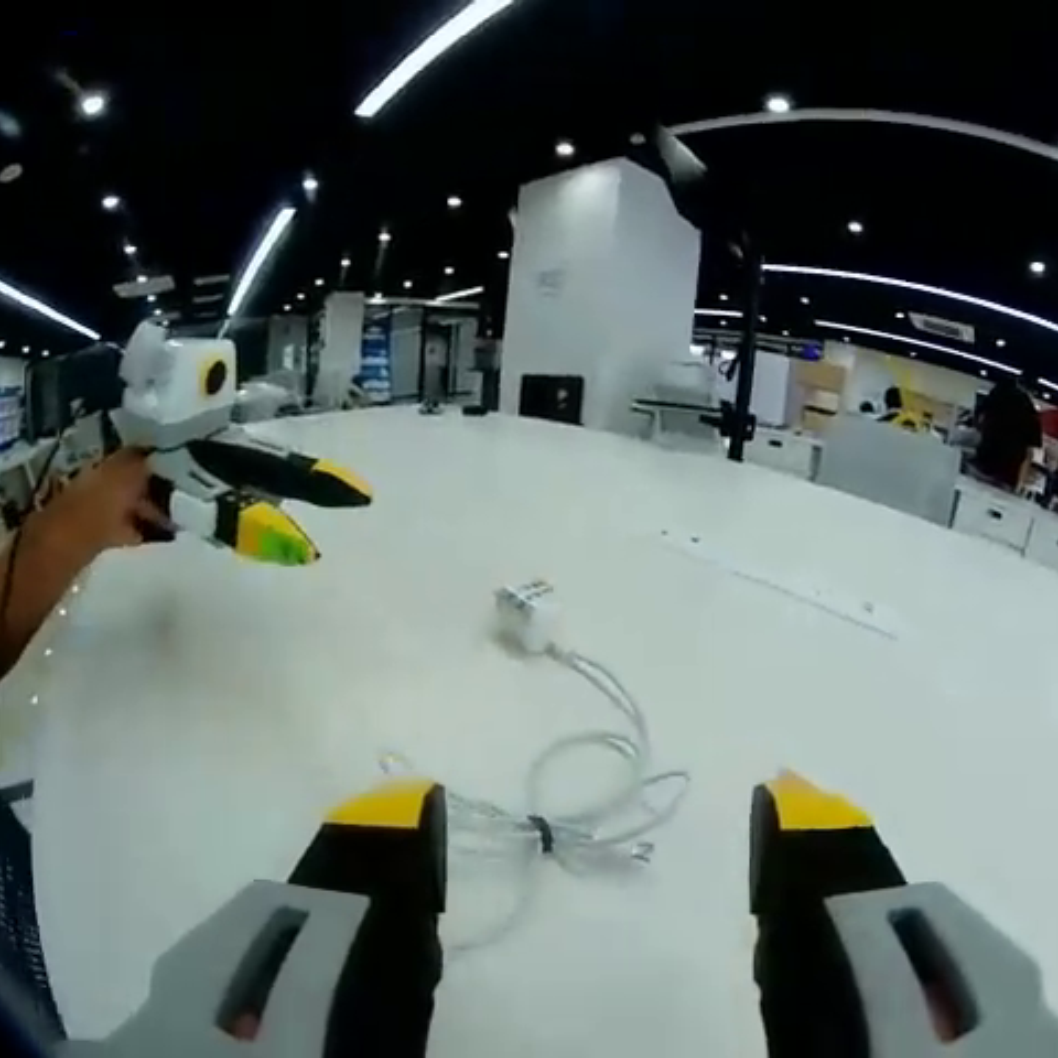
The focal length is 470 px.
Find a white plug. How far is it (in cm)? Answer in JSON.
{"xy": [527, 616], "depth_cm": 26.9}
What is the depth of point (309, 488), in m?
0.271
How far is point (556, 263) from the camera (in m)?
2.658
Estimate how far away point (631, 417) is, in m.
2.992
